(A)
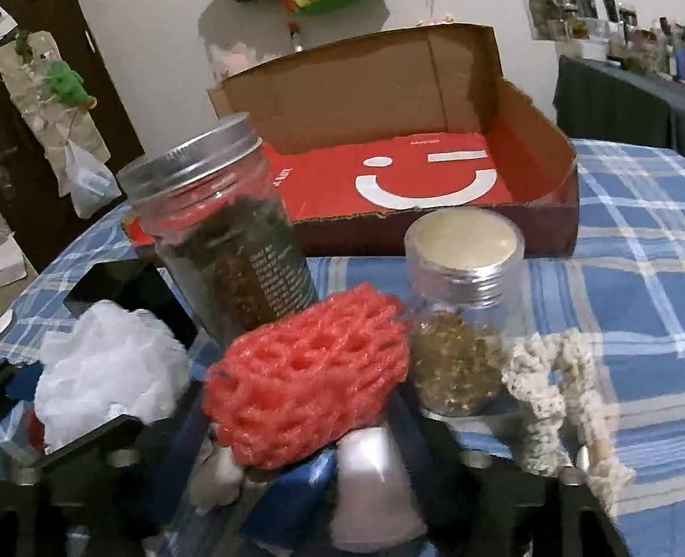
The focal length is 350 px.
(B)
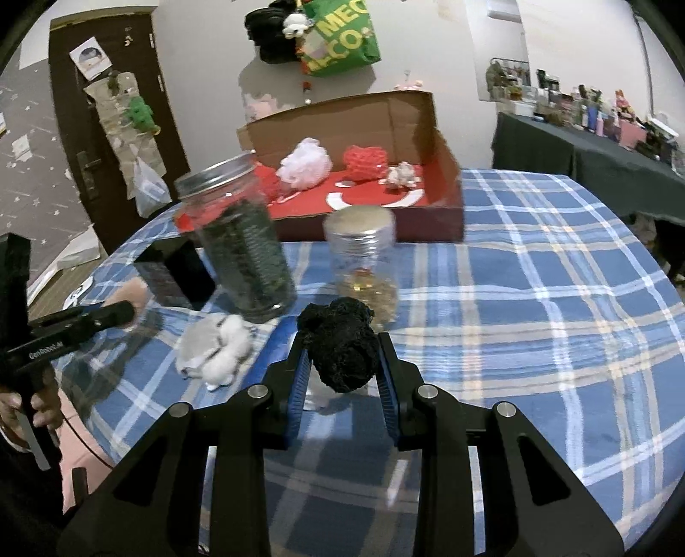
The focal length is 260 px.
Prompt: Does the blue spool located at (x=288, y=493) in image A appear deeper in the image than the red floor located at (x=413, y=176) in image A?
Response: No

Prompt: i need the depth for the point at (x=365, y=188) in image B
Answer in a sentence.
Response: The z-distance from the camera to the point at (x=365, y=188) in image B is 0.387 metres.

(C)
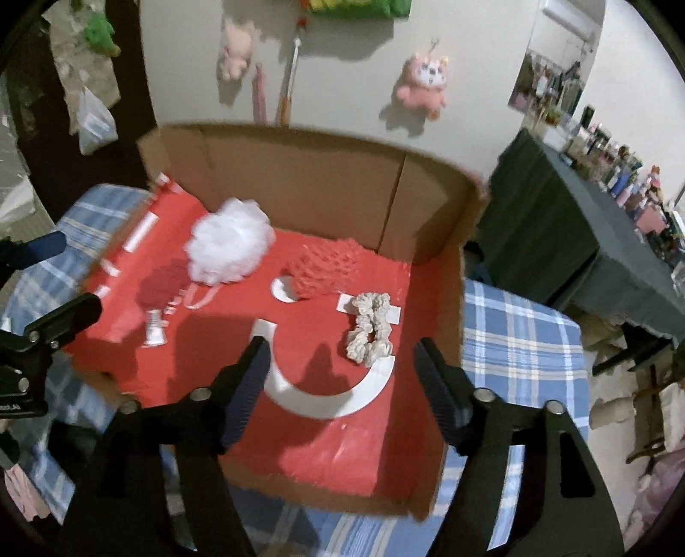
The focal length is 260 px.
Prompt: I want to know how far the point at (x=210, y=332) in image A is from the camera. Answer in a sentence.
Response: In camera coordinates, the point at (x=210, y=332) in image A has a depth of 0.150 metres.

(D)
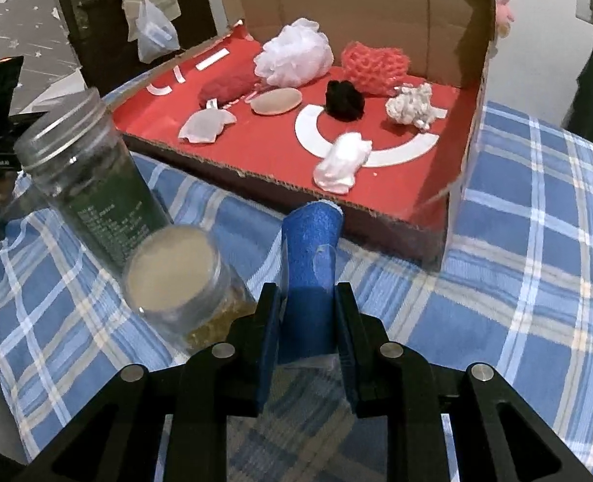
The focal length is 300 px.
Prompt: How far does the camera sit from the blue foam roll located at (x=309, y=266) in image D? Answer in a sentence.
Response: The photo places the blue foam roll located at (x=309, y=266) in image D at a depth of 0.123 metres.

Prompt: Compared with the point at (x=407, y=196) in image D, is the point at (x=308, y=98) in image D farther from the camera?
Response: Yes

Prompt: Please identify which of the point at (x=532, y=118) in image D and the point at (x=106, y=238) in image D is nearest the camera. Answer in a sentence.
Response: Comparing the point at (x=532, y=118) in image D and the point at (x=106, y=238) in image D, the smaller distance from the camera belongs to the point at (x=106, y=238) in image D.

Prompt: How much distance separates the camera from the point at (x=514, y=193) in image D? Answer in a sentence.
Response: The range from the camera to the point at (x=514, y=193) in image D is 0.185 metres.

